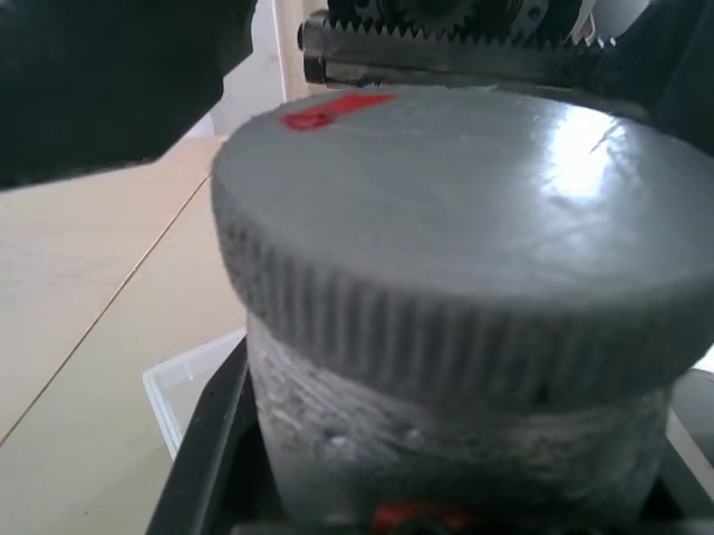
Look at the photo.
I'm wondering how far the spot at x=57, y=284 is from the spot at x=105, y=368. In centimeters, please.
14.3 cm

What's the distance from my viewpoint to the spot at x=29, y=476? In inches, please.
The camera is 9.6 in from the spot at x=29, y=476.

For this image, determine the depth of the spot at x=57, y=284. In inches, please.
15.7 in, roughly.

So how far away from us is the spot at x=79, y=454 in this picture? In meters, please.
Maybe 0.253 m.

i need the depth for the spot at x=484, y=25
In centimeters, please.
Around 8.7 cm.

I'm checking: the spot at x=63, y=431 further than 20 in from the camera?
No

